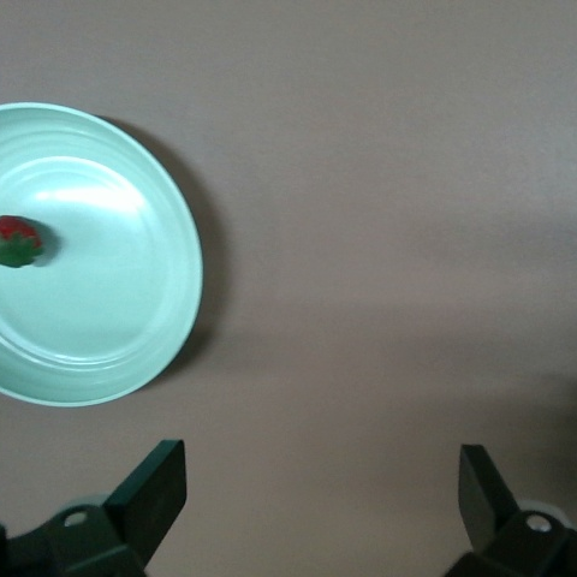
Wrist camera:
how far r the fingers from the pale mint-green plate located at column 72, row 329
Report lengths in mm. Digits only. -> 256
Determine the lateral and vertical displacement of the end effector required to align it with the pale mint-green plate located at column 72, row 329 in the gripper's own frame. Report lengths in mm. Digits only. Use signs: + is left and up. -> +190, +21
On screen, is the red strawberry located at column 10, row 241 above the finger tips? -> yes
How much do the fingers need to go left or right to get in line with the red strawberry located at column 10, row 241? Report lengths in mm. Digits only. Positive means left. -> +207
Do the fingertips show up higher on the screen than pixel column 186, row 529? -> yes
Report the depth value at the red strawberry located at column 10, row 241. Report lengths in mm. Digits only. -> 293
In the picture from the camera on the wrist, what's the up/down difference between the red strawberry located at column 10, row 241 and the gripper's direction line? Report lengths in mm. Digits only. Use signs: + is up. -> +84
